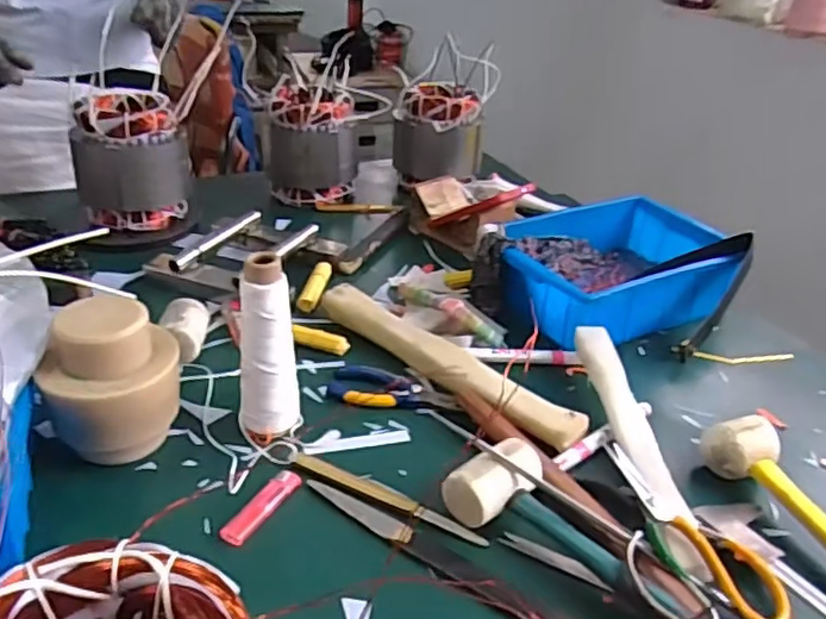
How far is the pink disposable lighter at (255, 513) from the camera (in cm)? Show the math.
Edges: (295, 472), (225, 542)
Real size ≈ 8.0 cm
Apparent size = sqrt((295 - 225)^2 + (542 - 472)^2) = 99 px
Focal length ≈ 710 px
Depth = focal length * real size / apparent size = 710 * 8.0 / 99 = 57.4 cm
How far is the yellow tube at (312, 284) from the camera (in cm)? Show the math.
Edges: (327, 261), (302, 311)
Real size ≈ 7.1 cm
Apparent size = sqrt((327 - 302)^2 + (311 - 261)^2) = 56 px
Depth = focal length * real size / apparent size = 710 * 7.1 / 56 = 90.0 cm
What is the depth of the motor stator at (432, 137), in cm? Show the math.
Edges: (433, 81), (433, 179)
Real size ≈ 16.5 cm
Apparent size = 179 - 81 = 98 px
Depth = focal length * real size / apparent size = 710 * 16.5 / 98 = 119.5 cm
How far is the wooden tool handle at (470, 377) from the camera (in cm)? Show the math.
Edges: (323, 295), (580, 437)
Real size ≈ 30.6 cm
Apparent size = sqrt((580 - 323)^2 + (437 - 295)^2) = 294 px
Depth = focal length * real size / apparent size = 710 * 30.6 / 294 = 73.9 cm
